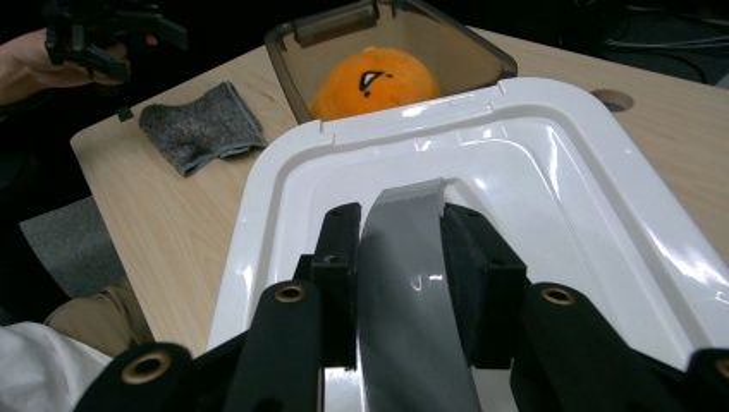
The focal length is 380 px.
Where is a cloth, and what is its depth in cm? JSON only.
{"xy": [202, 124], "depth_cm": 45.5}
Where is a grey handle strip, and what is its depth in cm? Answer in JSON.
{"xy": [404, 224], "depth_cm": 9.0}
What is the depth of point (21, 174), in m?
0.431
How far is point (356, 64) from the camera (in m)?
0.347
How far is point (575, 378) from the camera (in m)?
0.050
